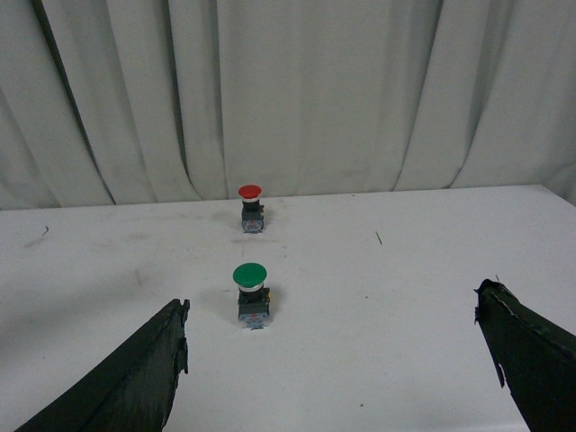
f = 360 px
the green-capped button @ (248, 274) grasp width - 0.037 m.
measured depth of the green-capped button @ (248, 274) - 0.405 m.
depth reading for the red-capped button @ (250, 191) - 0.588 m.
